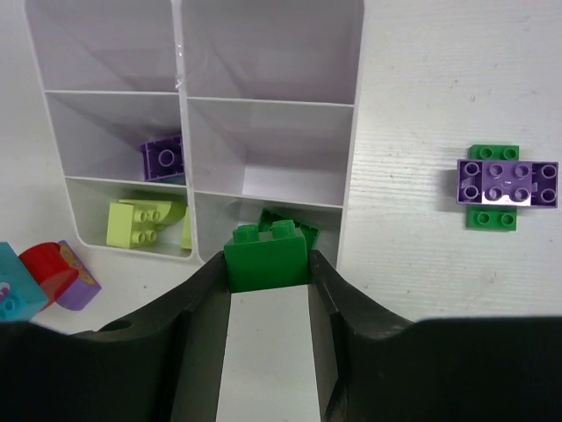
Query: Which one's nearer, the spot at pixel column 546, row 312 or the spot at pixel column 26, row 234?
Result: the spot at pixel column 546, row 312
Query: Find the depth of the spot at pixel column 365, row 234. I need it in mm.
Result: 281 mm
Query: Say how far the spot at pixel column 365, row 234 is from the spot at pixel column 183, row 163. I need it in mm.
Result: 154 mm
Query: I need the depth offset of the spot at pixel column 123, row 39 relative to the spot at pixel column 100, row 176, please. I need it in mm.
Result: -40 mm
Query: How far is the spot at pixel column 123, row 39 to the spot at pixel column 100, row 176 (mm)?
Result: 100 mm
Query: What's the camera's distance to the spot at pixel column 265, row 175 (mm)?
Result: 296 mm
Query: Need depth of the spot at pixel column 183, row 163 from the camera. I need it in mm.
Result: 265 mm
